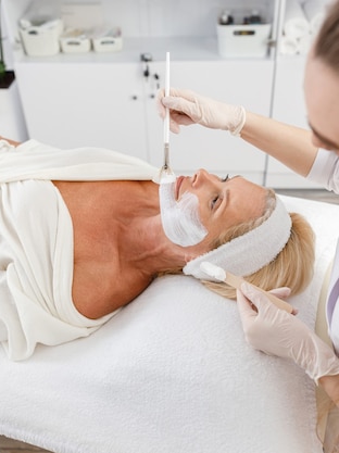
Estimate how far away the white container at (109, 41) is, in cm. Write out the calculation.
Edge pixels: (91, 39), (123, 39)
Actual span ≈ 15.1 cm
Span in the image = 123 - 91 = 32 px
Focal length ≈ 490 px
Depth = focal length · actual span / span in the image = 490 · 15.1 / 32 = 231.2 cm
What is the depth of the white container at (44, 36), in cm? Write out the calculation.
Edge pixels: (18, 30), (63, 30)
Actual span ≈ 21.2 cm
Span in the image = 63 - 18 = 45 px
Depth = focal length · actual span / span in the image = 490 · 21.2 / 45 = 230.8 cm
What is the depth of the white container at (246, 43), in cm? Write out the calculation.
Edge pixels: (217, 40), (268, 40)
Actual span ≈ 23.3 cm
Span in the image = 268 - 217 = 51 px
Depth = focal length · actual span / span in the image = 490 · 23.3 / 51 = 223.9 cm
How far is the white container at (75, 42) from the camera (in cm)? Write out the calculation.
Edge pixels: (59, 41), (91, 41)
Actual span ≈ 15.4 cm
Span in the image = 91 - 59 = 32 px
Depth = focal length · actual span / span in the image = 490 · 15.4 / 32 = 235.8 cm
